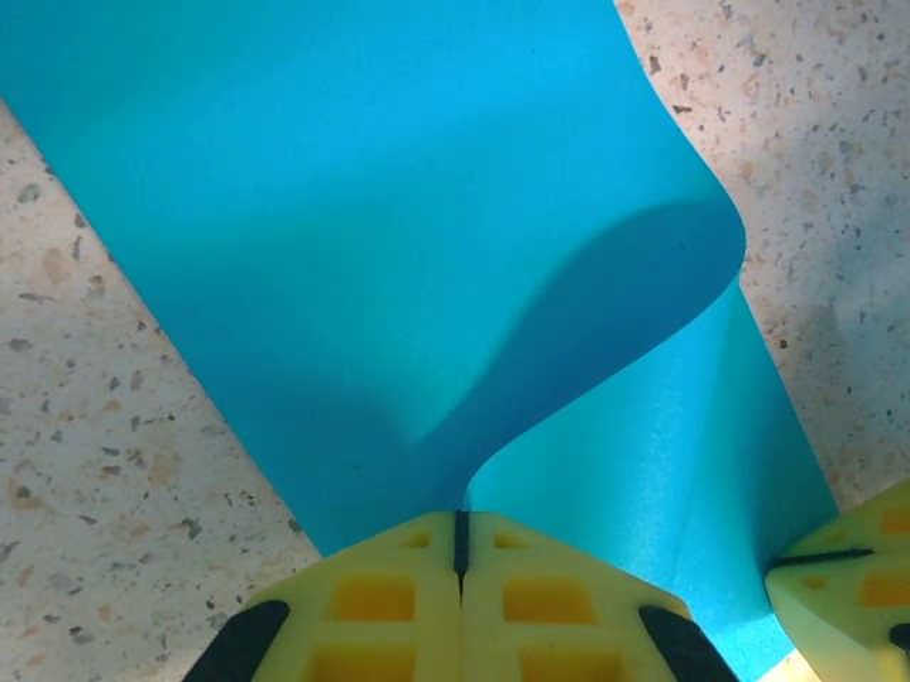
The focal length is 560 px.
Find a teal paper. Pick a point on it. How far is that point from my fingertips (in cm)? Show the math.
Where the fingertips would meet: pixel (462, 543), depth ≈ 9.3 cm
Teal paper: pixel (428, 237), depth ≈ 9.9 cm
Forward = object depth − fingertip depth = 9.9 − 9.3 = 0.6 cm
Right of the fingertips ≈ -0.6 cm
Down from the fingertips ≈ -5.2 cm
Straight-line distance = √(forward² + right² + down²) = √(0.6² + (-0.6)² + (-5.2)²) = 5.3 cm
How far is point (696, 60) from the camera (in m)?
0.108
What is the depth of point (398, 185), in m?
0.097
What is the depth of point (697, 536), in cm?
11.8
